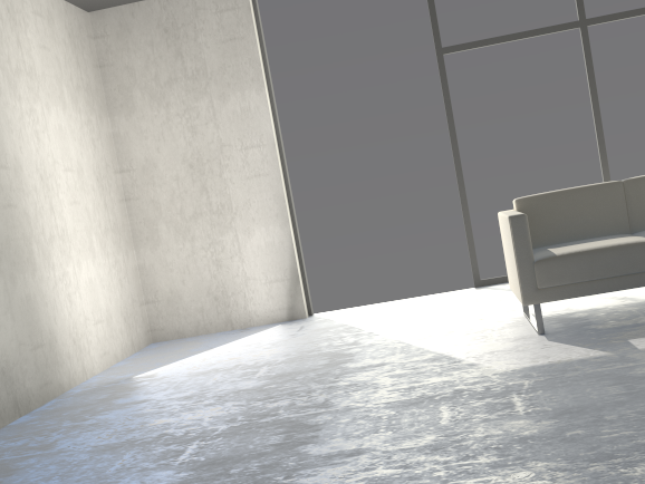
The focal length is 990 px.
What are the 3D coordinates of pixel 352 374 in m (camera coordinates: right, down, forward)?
(0.14, 0.62, 4.61)

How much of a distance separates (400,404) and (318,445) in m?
0.54

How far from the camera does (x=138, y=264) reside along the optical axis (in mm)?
7418

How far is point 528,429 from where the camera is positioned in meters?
3.07

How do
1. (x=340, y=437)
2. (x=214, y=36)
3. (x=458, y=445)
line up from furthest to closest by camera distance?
(x=214, y=36) > (x=340, y=437) > (x=458, y=445)

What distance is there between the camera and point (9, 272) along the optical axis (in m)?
5.22

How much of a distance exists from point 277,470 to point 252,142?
174 inches

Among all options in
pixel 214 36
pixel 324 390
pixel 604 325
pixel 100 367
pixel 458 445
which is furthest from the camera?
pixel 214 36

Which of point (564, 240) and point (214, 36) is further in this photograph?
point (214, 36)

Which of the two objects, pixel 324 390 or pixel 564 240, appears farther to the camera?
pixel 564 240

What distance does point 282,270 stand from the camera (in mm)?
7303

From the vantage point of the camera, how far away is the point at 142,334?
23.8ft

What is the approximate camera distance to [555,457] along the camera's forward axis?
2.73 meters

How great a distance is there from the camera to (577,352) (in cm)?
417

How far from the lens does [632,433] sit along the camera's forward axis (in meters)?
2.84

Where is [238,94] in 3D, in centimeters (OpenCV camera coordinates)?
(-62, -108, 727)

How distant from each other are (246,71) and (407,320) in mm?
2309

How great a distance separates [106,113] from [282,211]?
150cm

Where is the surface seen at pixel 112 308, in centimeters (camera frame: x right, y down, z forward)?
(-143, 45, 670)

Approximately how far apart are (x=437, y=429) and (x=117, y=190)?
455 centimetres

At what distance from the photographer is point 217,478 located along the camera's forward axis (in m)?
3.13

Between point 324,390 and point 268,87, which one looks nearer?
point 324,390

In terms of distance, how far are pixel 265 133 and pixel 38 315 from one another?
2438mm
